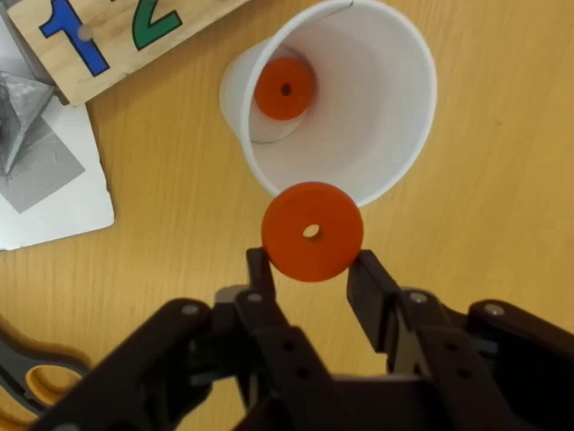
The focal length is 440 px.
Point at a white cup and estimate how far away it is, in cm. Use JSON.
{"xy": [372, 113], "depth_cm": 21.7}
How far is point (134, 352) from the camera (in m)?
0.101
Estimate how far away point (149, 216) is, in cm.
29.0
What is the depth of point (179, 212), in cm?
29.4
